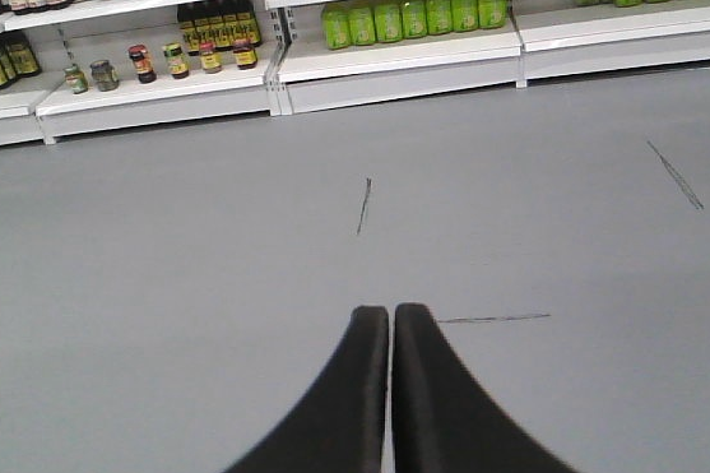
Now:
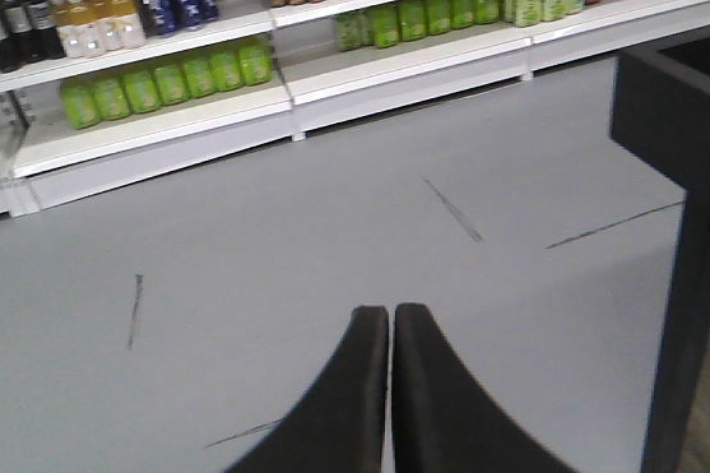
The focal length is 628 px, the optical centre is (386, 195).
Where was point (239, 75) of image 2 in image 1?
[475, 18]
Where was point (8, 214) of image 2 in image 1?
[268, 113]
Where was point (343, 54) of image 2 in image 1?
[579, 9]
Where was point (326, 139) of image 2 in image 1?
[549, 90]
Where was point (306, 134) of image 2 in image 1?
[529, 82]
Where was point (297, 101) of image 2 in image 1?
[528, 48]
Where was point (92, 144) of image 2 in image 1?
[341, 63]
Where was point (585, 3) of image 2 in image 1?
out of view
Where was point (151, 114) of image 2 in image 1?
[392, 44]
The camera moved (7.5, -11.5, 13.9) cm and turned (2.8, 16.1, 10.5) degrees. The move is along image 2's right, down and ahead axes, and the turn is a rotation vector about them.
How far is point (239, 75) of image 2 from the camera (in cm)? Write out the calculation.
Same point in image 1: (475, 18)
Lens distortion: small
Corrected for the turn = (475, 18) rotated by (-2.8, -16.1, -10.5) degrees = (267, 53)
Parallax in x = 267 - 239 = 28 px
Pixels from centre = 267 - 386 = -119 px
Depth = (focal length × move right - pixels from centre × move ahead) / parallax = (628 × 7.5 - (-119) × 13.9) / 28 = (4710 - (-1654.1)) / 28 = 6364.1 / 28 = 227.3 cm
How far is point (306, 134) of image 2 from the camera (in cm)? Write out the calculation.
Same point in image 1: (529, 82)
Lens distortion: small
Corrected for the turn = (529, 82) rotated by (-2.8, -16.1, -10.5) degrees = (331, 108)
Parallax in y = 108 - 134 = -26 px
Pixels from centre = 108 - 195 = -87 px
Depth = (focal length × move down - pixels from centre × move ahead) / parallax = (628 × (-11.5) - (-87) × 13.9) / (-26) = (-7222 - (-1209.3)) / (-26) = -6012.7 / (-26) = 231.3 cm
